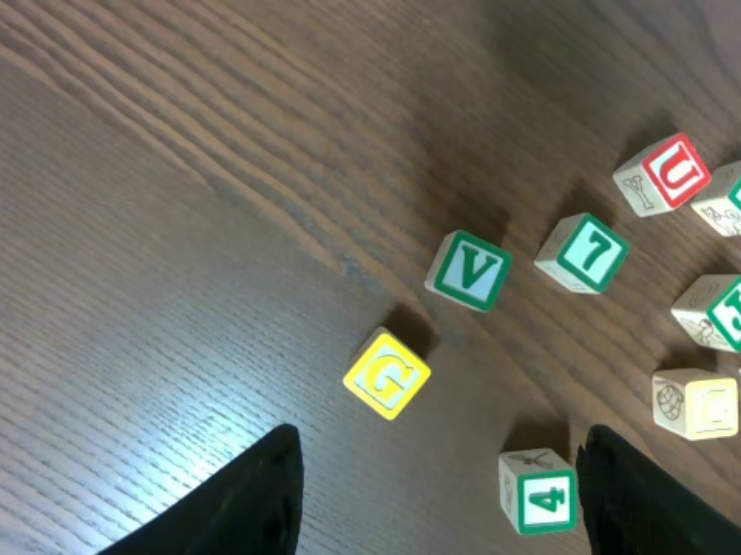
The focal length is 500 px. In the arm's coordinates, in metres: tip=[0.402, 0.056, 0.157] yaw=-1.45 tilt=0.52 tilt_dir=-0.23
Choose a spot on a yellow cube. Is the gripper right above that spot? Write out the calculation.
Yellow cube: pixel (388, 376)
Going straight down, the gripper lands at: (378, 360)
Gap right in the picture ~ 0.004 m
Gap up in the picture ~ -0.008 m
Picture right, in the arm's axes = (cos(yaw), sin(yaw)) = (cos(-1.45), sin(-1.45)) = (0.121, -0.993)
Picture up, in the arm's axes = (-sin(yaw), cos(yaw)) = (0.993, 0.121)
Move = gap right * picture right + gap up * picture up = 0.004 * (0.121, -0.993) + (-0.008) * (0.993, 0.121) = (-0.007, -0.005) m
Goal = tip + move = (0.402, 0.056) + (-0.007, -0.005) = (0.395, 0.051) m
Length of the move = sqrt((-0.007)**2 + (-0.005)**2) = 0.009 m
Lined up (within 0.02 m)? 0.009 < 0.02, so yes
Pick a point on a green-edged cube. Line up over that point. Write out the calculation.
Green-edged cube: pixel (582, 253)
Going straight down, the gripper lands at: (378, 360)
Gap right in the picture ~ 0.098 m
Gap up in the picture ~ 0.051 m
Picture right, in the arm's axes = (cos(yaw), sin(yaw)) = (cos(-1.45), sin(-1.45)) = (0.121, -0.993)
Picture up, in the arm's axes = (-sin(yaw), cos(yaw)) = (0.993, 0.121)
Move = gap right * picture right + gap up * picture up = 0.098 * (0.121, -0.993) + 0.051 * (0.993, 0.121) = (0.063, -0.091) m
Goal = tip + move = (0.402, 0.056) + (0.063, -0.091) = (0.465, -0.035) m
Length of the move = sqrt(0.063**2 + (-0.091)**2) = 0.111 m
Already lined up (within 0.02 m)? 0.111 >= 0.02, so no
